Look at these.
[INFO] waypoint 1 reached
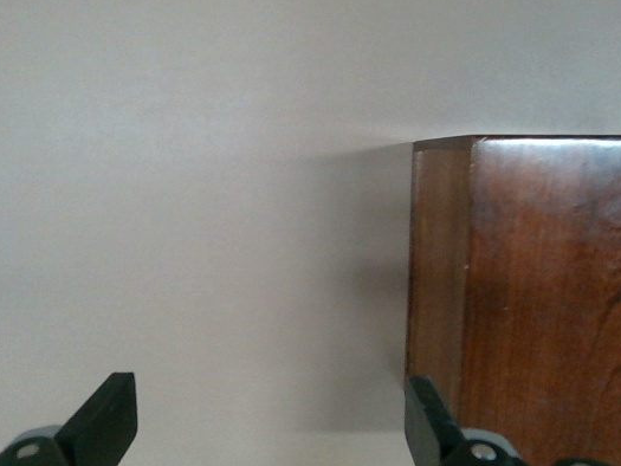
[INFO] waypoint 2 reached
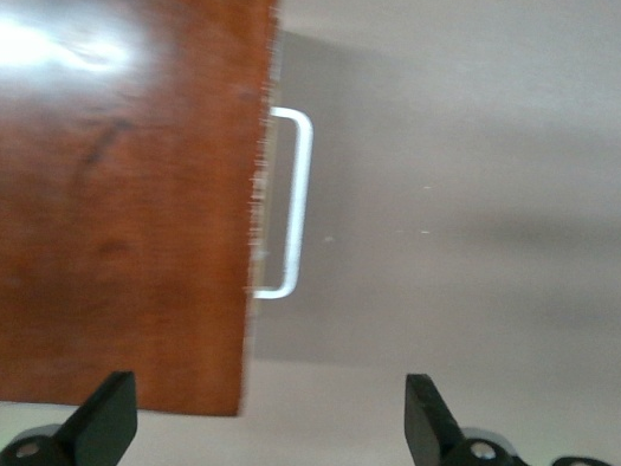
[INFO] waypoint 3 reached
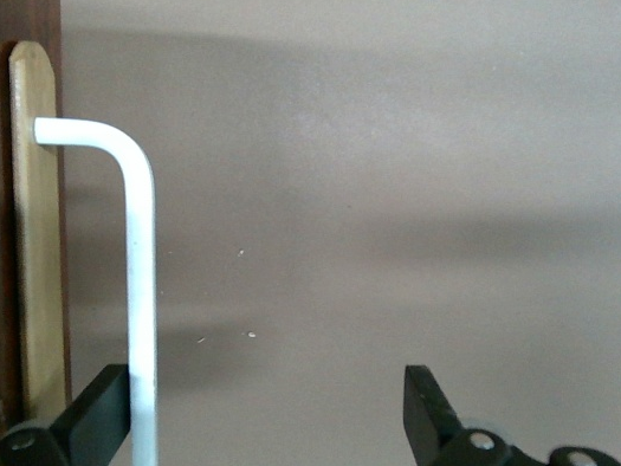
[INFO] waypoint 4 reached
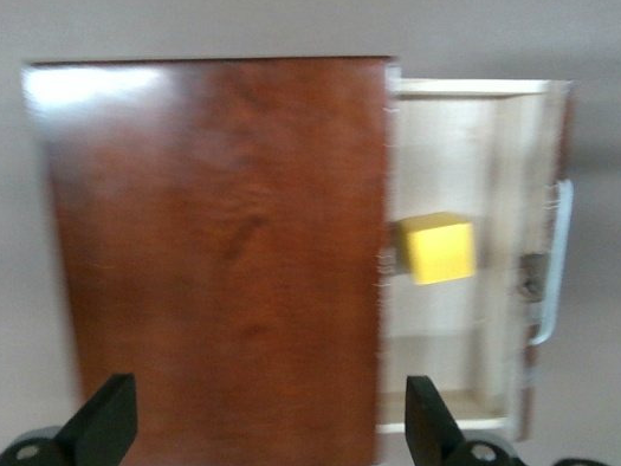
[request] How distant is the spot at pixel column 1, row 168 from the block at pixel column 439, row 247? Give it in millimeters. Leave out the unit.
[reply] 507
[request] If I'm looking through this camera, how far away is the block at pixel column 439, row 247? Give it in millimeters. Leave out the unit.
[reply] 402
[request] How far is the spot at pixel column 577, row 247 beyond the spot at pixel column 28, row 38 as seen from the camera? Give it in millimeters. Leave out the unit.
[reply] 85
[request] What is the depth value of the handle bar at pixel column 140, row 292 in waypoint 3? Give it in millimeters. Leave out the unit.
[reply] 130
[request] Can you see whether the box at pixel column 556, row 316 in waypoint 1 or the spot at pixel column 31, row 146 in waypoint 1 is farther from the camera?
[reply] spot at pixel column 31, row 146 in waypoint 1
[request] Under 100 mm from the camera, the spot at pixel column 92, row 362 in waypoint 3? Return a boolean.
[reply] false
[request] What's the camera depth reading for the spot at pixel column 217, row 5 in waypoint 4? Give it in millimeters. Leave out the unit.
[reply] 495
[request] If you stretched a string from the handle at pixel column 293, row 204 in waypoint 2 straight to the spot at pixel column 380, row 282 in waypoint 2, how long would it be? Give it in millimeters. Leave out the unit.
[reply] 148
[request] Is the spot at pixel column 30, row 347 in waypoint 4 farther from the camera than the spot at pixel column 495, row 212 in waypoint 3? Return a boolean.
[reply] true
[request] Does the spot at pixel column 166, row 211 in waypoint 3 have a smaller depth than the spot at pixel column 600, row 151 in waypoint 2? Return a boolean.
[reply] true
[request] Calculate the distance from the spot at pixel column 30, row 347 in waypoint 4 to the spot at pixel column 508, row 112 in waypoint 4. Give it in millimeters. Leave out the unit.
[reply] 632
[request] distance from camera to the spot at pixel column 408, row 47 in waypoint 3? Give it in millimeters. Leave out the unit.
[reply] 295
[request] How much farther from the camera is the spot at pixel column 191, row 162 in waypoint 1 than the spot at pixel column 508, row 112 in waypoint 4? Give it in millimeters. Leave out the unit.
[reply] 178
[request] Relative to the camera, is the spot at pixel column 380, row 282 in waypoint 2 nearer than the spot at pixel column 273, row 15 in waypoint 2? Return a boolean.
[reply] false
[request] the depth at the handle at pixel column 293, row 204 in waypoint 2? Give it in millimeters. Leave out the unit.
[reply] 549
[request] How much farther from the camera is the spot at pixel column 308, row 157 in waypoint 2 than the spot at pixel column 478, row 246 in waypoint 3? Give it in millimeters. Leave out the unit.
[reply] 217
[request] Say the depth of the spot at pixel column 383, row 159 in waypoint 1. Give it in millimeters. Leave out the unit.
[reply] 595
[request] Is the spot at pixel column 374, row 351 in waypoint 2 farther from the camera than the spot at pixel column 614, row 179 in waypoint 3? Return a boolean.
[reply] true
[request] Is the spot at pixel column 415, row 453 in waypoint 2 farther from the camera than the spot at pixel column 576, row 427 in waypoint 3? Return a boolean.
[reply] false
